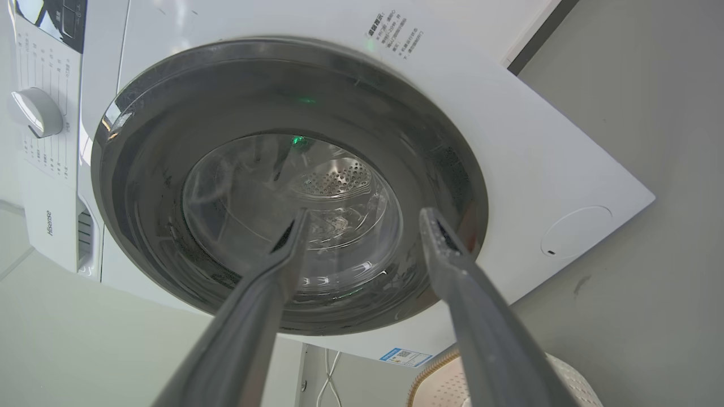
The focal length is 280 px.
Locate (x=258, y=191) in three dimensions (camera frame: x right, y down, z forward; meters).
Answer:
(-0.155, -0.017, 0.432)

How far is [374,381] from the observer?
91.8 centimetres

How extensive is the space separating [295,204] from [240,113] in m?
0.20

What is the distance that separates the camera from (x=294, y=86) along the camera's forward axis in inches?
10.16

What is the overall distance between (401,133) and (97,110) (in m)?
0.36

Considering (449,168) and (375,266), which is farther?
(375,266)

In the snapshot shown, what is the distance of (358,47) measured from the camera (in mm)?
278

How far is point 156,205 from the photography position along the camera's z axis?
1.167ft

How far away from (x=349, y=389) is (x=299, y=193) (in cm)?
92.3

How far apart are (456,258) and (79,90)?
449 millimetres

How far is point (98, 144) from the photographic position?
0.977ft

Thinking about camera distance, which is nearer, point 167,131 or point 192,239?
point 167,131

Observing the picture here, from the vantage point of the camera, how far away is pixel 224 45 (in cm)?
24.8

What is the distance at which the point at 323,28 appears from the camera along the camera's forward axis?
0.880 ft

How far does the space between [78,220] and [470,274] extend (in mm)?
566

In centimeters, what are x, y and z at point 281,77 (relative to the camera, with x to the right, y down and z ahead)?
(-7.0, -11.4, 25.3)

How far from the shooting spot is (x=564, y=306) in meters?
0.50

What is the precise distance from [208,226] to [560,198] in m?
0.52

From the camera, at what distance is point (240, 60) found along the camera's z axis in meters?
0.24

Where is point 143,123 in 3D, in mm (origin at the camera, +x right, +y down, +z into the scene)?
(-217, -81, 278)
